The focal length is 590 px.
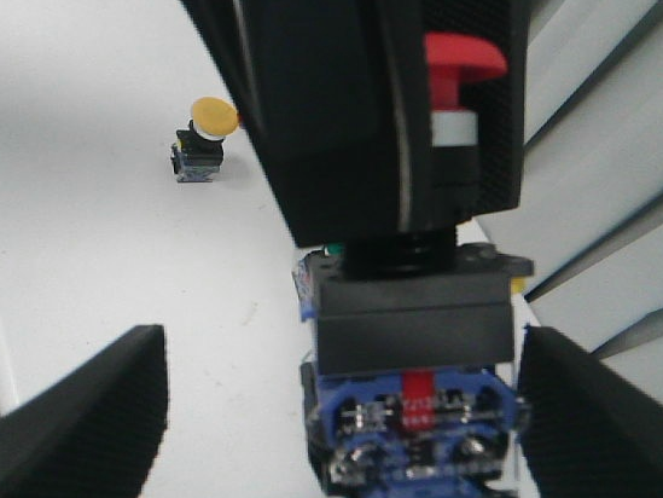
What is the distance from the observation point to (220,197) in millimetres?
526

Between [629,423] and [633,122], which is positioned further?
[633,122]

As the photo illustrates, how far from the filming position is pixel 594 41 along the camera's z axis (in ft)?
1.666

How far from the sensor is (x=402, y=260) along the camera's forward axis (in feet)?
0.373

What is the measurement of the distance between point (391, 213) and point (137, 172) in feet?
1.427

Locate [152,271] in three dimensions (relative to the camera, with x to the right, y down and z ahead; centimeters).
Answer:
(-13.7, 1.7, 46.2)

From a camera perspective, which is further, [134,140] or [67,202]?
[134,140]

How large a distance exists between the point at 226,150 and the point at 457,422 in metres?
0.474

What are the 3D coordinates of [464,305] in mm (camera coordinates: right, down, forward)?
(25, 10, 111)

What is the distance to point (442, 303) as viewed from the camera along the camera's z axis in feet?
0.365

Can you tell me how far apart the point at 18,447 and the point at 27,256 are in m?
0.395

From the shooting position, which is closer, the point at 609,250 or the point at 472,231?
the point at 609,250

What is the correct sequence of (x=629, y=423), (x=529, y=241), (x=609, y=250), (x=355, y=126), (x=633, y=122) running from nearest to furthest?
(x=629, y=423) < (x=355, y=126) < (x=633, y=122) < (x=609, y=250) < (x=529, y=241)

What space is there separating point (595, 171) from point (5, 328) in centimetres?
49.1

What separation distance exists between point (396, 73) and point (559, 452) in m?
0.067

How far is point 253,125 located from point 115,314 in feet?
1.183

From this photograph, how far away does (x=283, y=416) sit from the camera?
1.480 feet

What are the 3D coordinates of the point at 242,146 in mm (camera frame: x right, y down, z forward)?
(-85, -97, 565)

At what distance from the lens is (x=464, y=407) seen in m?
0.114

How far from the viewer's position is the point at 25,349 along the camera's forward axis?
0.396 metres

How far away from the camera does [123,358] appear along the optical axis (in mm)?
99

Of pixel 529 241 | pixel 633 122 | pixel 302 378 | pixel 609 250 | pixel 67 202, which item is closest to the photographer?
pixel 302 378

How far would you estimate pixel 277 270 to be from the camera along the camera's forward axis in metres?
0.514
